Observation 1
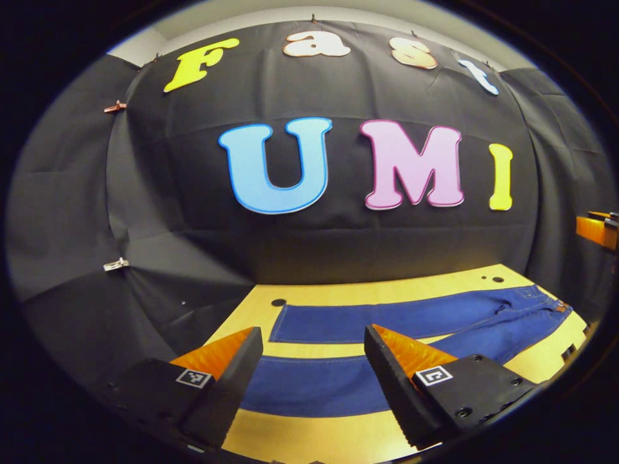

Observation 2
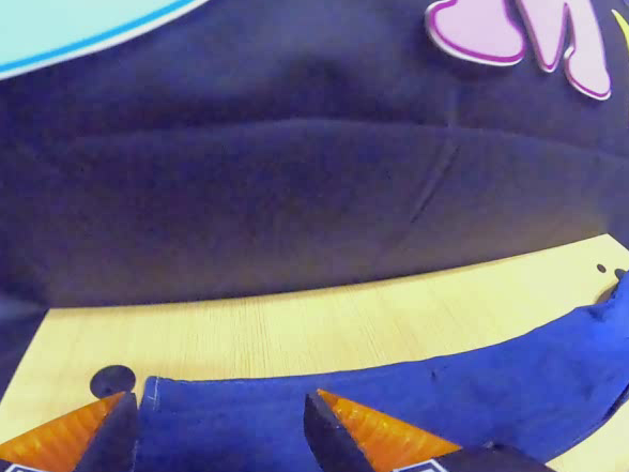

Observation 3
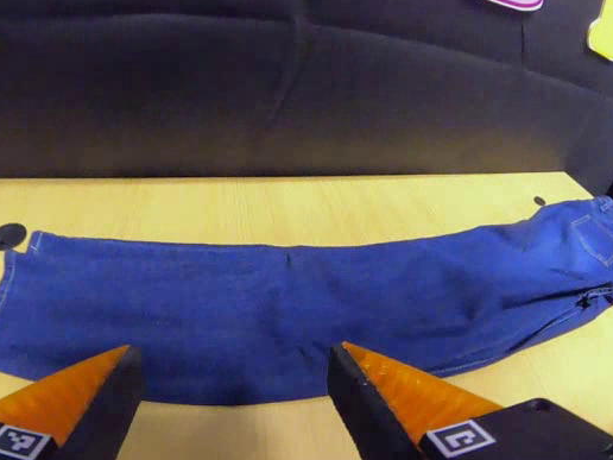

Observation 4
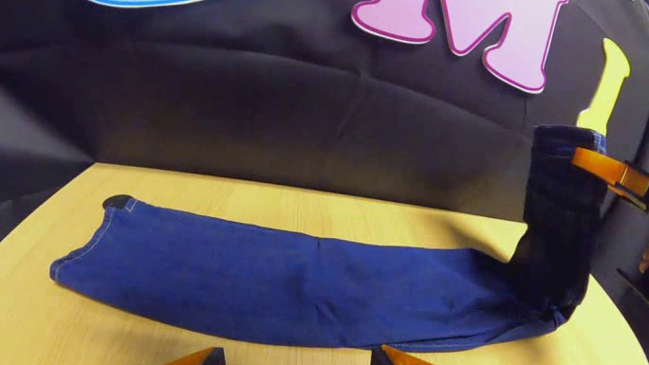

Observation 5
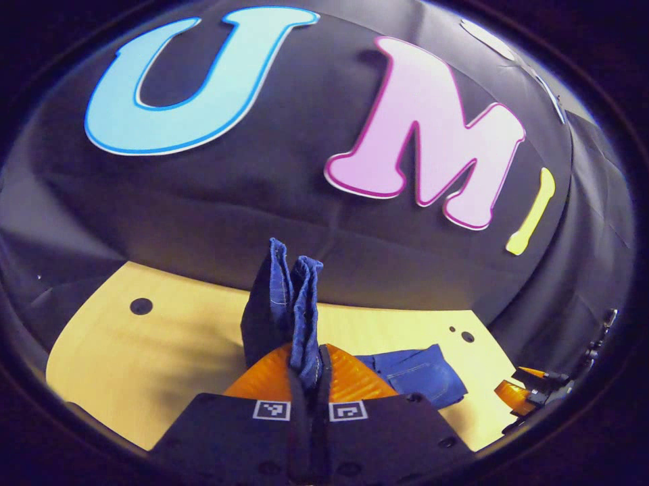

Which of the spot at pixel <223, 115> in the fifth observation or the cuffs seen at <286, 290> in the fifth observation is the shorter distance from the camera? cuffs seen at <286, 290> in the fifth observation
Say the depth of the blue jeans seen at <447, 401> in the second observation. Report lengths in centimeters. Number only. 29.9
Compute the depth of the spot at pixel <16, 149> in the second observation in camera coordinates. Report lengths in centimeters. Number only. 17.5
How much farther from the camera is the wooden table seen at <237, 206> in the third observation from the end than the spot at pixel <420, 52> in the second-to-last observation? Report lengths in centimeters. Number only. 9.7
